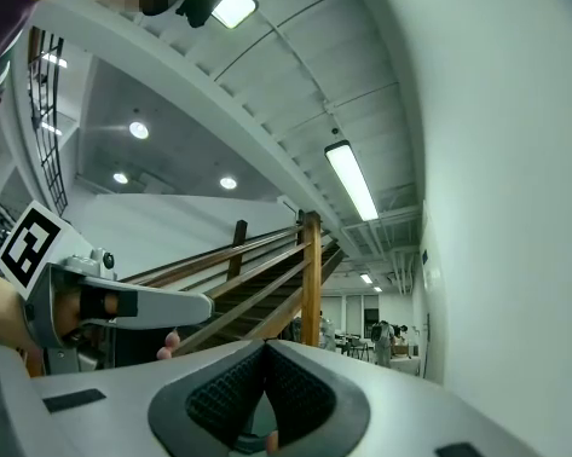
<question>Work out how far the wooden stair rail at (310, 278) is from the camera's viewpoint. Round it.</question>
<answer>2.0 m</answer>
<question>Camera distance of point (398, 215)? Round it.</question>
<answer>2.3 m</answer>
